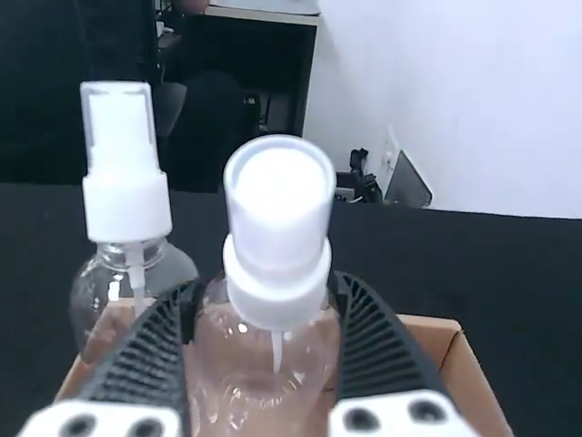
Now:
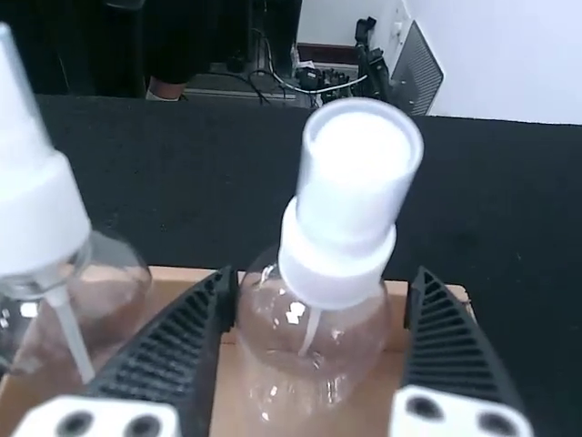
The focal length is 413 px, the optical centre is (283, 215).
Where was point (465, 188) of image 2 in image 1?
[452, 263]
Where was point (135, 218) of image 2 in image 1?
hidden
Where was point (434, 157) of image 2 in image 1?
[423, 238]
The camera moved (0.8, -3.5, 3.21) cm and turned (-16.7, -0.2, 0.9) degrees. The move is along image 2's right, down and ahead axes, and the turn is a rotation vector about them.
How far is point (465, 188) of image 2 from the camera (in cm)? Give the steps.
In image 1: (452, 263)
Lens distortion: small
Corrected for the turn = (452, 263) rotated by (16.7, 0.2, -0.9) degrees = (455, 139)
Parallax in y = 139 − 188 = -49 px
Pixels from centre = 139 − 215 = -76 px
Depth = (focal length × move down − pixels from centre × move ahead) ÷ parallax = (413 × (-3.5) − (-76) × 3.21) ÷ (-49) = (-1445.5 − (-243.96)) ÷ (-49) = -1201.54 ÷ (-49) = 24.5 cm
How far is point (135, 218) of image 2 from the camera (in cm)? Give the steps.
In image 1: hidden, so can't triangulate
Depth ≈ 21.8 cm
